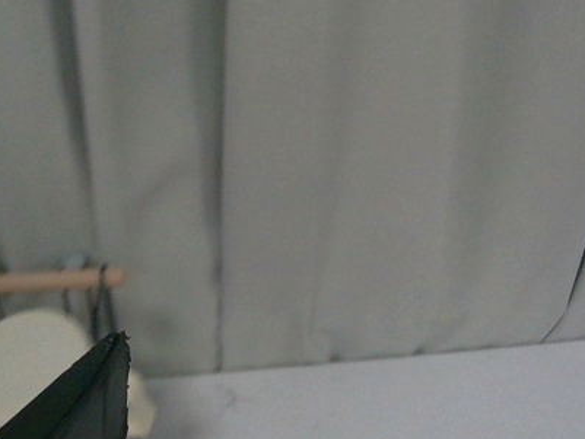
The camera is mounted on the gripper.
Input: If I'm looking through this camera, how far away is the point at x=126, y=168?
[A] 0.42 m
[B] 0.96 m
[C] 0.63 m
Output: A
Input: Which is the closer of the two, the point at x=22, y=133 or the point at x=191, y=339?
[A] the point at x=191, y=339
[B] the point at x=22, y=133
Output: B
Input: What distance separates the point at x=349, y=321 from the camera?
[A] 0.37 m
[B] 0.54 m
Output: B
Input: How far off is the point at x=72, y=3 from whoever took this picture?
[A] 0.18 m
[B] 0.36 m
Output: B
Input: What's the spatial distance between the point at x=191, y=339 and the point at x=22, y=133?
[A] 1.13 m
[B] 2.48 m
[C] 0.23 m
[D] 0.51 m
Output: C
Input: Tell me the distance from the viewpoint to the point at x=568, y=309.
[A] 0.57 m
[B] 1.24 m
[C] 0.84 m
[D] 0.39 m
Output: A
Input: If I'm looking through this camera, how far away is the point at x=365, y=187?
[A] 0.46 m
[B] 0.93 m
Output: A
